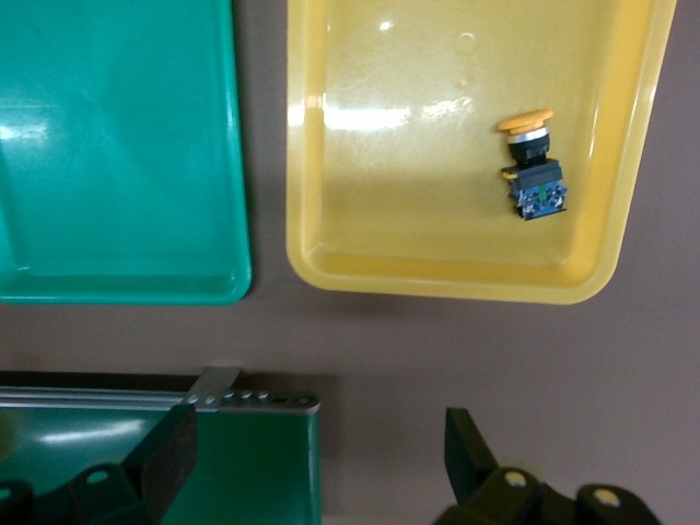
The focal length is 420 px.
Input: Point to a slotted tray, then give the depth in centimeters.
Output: I can't spot any slotted tray.
Input: Where in the image do you see the yellow tray, and how far from the camera (in centimeters)?
Output: (438, 241), 36.5cm
Input: You're looking through the wrist camera. How would you move to aim straight at the yellow-capped button at (533, 164)?
Output: 15.0cm right, then 11.7cm up
Input: Report the distance the green tray at (108, 143) lies ahead of the fingertips along the gripper's heading.
Output: about 21.4cm
